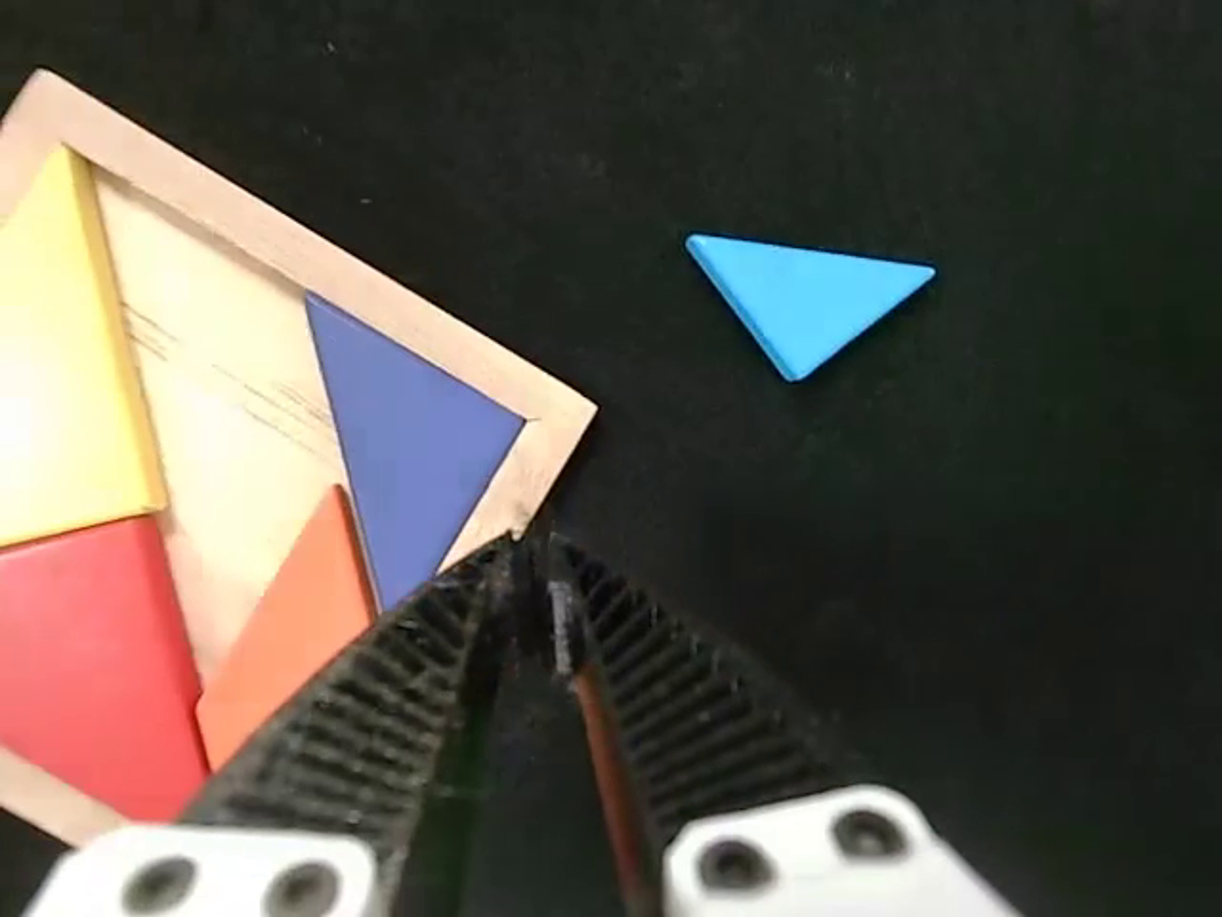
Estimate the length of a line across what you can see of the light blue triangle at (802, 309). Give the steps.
True span ≈ 2.5 cm
Edge pixels: (793, 381), (811, 249)
Apparent span = √((811 - 793)² + (381 - 249)²) = 133 px
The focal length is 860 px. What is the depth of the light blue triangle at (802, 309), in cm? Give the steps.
Depth = focal length · true span / apparent span = 860 · 2.5 / 133 = 16.2 cm
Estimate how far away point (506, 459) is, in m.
0.160
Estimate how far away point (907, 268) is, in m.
0.164
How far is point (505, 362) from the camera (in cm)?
16.0
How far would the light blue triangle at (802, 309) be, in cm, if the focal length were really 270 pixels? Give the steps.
Depth = focal length · true span / apparent span = 270 · 2.5 / 133 = 5.1 cm
